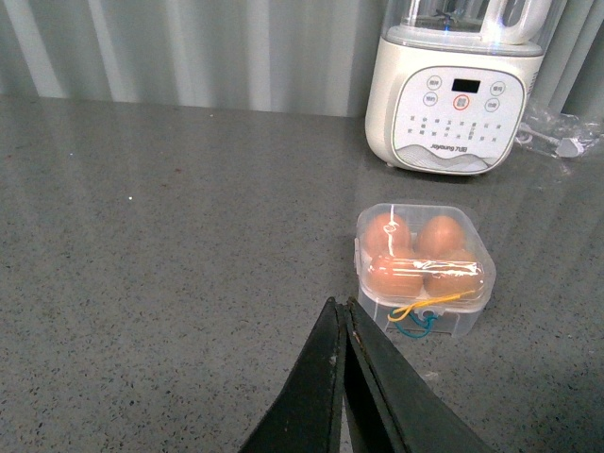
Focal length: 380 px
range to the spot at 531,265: 383 millimeters
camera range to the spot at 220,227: 403 millimeters
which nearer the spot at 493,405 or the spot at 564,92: the spot at 493,405
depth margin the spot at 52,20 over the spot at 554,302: 342 millimeters
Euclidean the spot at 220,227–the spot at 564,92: 694 millimeters
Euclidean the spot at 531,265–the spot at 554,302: 54 millimeters
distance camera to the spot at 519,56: 443 millimeters
